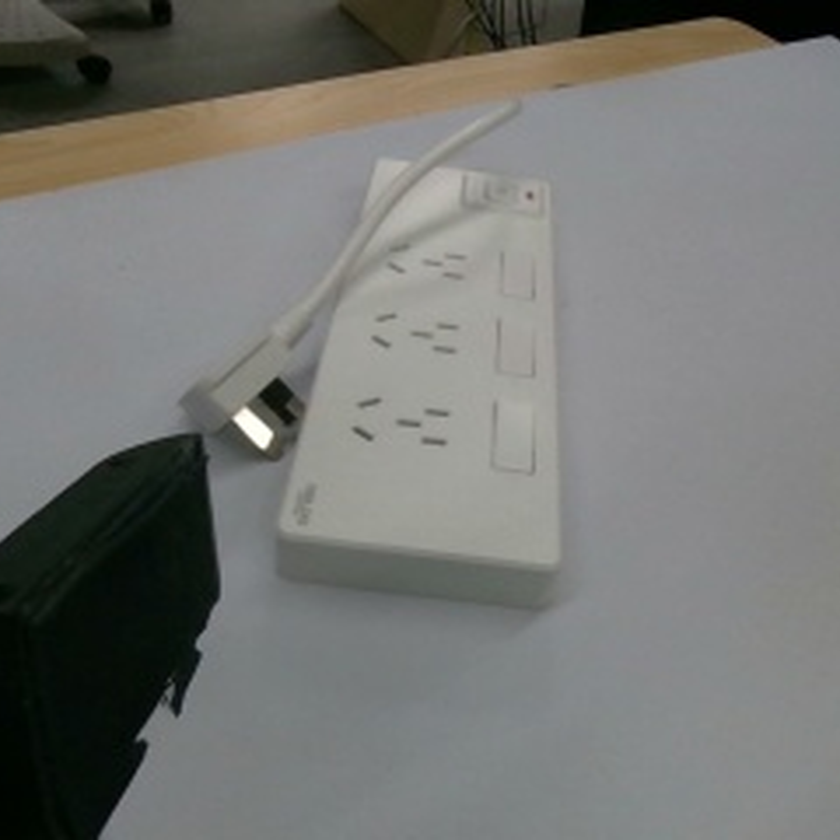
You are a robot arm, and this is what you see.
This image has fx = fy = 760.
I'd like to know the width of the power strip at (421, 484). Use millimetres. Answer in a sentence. The breadth of the power strip at (421, 484) is about 83 millimetres.
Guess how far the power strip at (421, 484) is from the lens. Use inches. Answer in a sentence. The distance from the camera to the power strip at (421, 484) is 9.4 inches.
